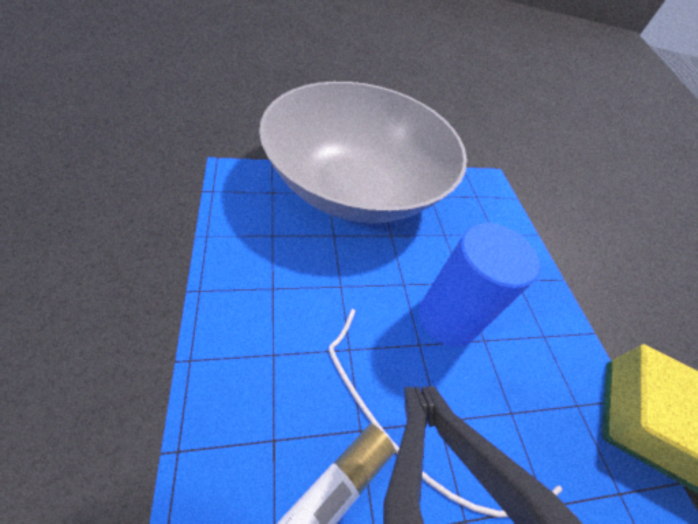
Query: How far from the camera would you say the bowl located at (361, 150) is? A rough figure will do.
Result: Around 38 cm.
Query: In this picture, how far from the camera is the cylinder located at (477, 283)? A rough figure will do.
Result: About 20 cm from the camera.
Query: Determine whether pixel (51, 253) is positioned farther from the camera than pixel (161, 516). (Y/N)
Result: Y
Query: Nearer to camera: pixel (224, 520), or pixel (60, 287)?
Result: Pixel (224, 520) is the nearer one.
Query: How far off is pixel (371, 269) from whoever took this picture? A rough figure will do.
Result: Roughly 29 cm from the viewpoint.
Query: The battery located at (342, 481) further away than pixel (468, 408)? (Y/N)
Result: N
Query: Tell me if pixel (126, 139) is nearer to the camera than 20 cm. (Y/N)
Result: N
